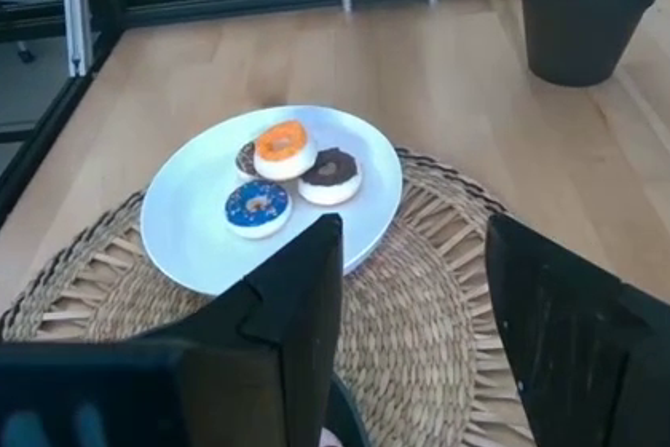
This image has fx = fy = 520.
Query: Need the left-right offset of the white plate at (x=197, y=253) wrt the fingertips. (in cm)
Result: left: 13.0 centimetres
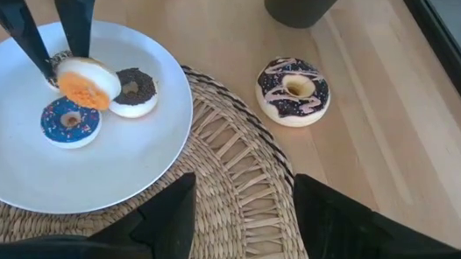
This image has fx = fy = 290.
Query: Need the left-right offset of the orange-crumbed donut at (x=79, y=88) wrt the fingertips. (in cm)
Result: left: 11.8 centimetres
